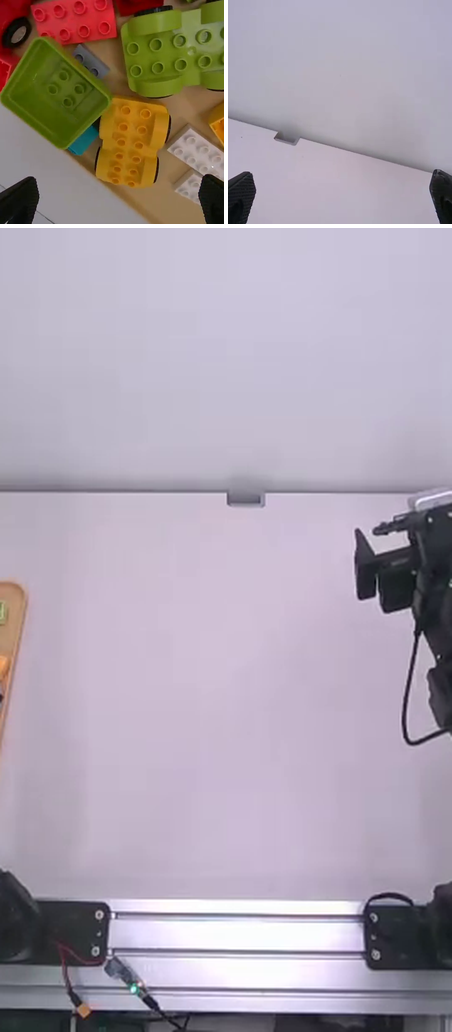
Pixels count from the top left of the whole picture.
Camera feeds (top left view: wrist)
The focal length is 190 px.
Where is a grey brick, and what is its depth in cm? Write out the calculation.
Position in the image: (91, 60)
Edge pixels: (76, 47), (105, 75)
Span in pixels = sqrt((105 - 76)^2 + (75 - 47)^2) = 40 px
Real span: about 3.3 cm
Distance from the camera = focal length * real span / span in pixels = 190 * 3.3 / 40 = 15.7 cm
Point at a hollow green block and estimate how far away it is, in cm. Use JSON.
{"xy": [52, 92], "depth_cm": 15.5}
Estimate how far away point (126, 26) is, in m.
0.136
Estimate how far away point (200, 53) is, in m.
0.131
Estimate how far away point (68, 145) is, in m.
0.154
